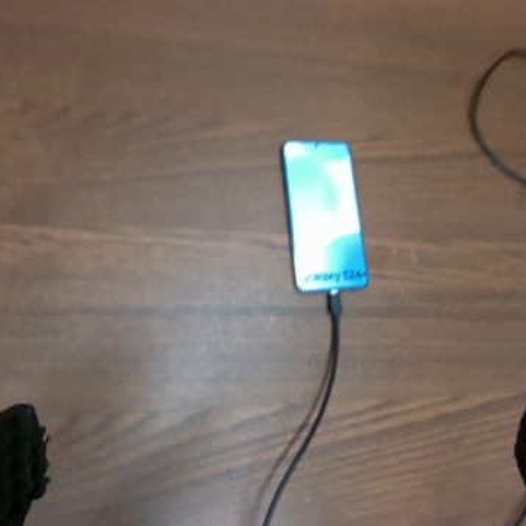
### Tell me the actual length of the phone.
Approx. 15.8 cm

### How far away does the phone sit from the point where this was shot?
Approx. 47.5 cm

